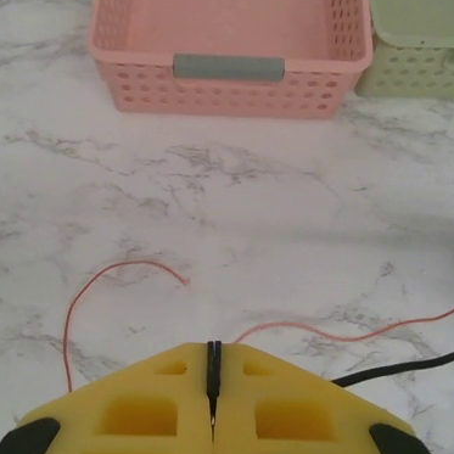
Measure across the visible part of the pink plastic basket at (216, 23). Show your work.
True size ≈ 20.9 cm
Edge pixels: (91, 25), (369, 25)
Size in the image = 369 - 91 = 278 px
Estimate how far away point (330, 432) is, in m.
0.066
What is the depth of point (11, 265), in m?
0.363
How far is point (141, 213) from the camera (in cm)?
38.2
